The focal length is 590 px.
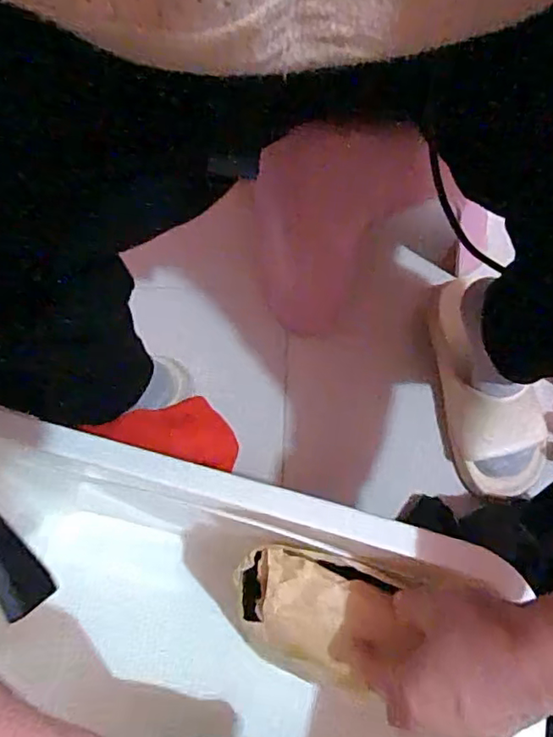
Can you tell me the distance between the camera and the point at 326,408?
0.693 meters

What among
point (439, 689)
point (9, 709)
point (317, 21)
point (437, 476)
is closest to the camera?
point (317, 21)

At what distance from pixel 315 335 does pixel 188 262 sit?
16.9cm

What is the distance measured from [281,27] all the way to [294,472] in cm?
50.9

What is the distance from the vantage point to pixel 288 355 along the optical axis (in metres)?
0.705

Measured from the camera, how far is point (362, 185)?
0.553 m

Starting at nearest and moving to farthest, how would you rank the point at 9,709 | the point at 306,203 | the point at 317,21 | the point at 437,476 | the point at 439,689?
1. the point at 317,21
2. the point at 439,689
3. the point at 9,709
4. the point at 306,203
5. the point at 437,476

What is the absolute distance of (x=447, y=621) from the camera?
11.84 inches

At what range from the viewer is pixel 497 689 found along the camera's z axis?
0.271m

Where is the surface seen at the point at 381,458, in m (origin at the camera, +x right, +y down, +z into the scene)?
(0.122, 0.104, 0.668)

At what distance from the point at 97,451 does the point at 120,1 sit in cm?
27.6

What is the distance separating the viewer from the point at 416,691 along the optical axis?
310 mm

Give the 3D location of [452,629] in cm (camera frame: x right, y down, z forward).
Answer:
(9.1, 13.4, 29.6)

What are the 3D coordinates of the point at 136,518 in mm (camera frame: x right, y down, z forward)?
(-136, 149, 605)

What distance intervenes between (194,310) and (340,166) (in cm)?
34.2

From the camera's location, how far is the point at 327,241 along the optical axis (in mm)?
603

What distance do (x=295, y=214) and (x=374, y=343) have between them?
0.655 feet

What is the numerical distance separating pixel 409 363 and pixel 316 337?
4.55 inches

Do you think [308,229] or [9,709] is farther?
[308,229]

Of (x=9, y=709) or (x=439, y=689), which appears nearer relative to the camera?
(x=439, y=689)

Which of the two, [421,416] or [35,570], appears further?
[421,416]

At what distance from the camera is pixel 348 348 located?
70.6 cm

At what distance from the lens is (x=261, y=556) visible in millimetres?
427
